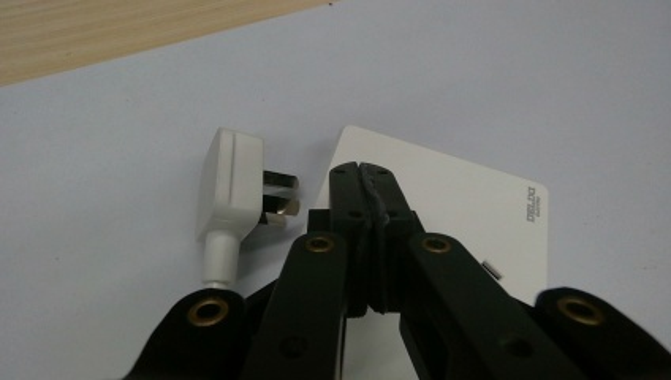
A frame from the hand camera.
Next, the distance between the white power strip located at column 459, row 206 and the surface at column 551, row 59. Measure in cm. Roughly 14.0cm
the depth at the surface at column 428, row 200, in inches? Roughly 5.0in
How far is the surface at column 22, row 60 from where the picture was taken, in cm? Roughly 19.2cm
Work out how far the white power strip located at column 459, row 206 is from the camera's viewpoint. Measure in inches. Roughly 5.0in
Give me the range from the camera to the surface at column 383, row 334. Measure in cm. Roughly 9.8cm
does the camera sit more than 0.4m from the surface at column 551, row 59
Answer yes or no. No
